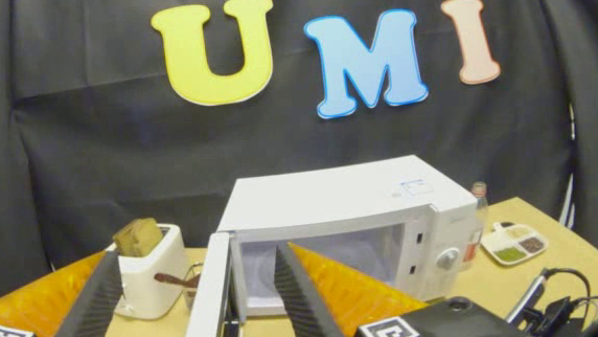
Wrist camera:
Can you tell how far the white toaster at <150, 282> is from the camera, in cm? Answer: 56.5
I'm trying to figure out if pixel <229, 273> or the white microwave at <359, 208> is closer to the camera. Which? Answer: pixel <229, 273>
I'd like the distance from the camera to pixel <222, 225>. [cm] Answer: 53.7
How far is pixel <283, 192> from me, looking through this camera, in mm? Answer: 668
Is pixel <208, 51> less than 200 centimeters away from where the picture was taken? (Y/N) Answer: Y
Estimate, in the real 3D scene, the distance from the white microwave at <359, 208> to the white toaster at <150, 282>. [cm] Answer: 40.6
